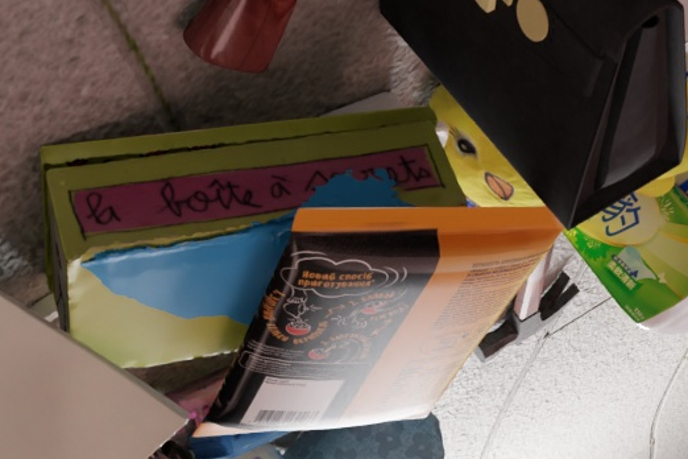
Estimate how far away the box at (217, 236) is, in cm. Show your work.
Edge pixels: (47, 241), (464, 198)
True span ≈ 23.4 cm
Span in the image = √((464 - 47)² + (241 - 198)²) = 419 px
Focal length ≈ 1210 px
Distance from the camera = focal length × true span / span in the image = 1210 × 23.4 / 419 = 67.6 cm
